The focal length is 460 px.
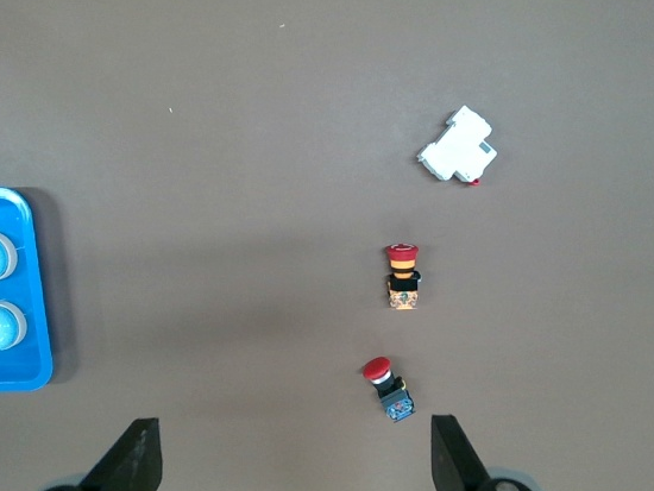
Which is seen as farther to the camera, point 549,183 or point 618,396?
point 618,396

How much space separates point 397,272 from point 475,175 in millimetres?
145

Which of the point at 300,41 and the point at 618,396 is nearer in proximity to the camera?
the point at 300,41

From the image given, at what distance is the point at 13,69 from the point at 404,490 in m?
0.748

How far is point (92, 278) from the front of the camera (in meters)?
0.599

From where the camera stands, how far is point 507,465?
622 mm

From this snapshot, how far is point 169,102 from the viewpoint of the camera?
563 millimetres

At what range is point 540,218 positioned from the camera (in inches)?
22.48

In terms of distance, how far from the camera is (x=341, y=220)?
57.8 centimetres

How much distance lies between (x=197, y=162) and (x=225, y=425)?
355 millimetres

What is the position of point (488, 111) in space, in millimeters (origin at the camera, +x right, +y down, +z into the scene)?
(193, -161, 554)

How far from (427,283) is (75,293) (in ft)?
1.514

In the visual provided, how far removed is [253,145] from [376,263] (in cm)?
21.1

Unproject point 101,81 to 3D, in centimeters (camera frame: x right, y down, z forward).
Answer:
(-27.5, -20.0, 56.1)

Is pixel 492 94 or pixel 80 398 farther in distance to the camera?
pixel 80 398

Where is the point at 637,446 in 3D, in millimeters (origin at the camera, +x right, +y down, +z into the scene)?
(422, 273, 612)

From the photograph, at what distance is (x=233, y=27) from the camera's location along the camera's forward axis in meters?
0.548

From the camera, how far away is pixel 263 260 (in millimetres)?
588

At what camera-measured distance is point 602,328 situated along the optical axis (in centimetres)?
58.9

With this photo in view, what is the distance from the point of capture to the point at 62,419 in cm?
63.2

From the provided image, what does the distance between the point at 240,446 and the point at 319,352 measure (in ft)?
0.583
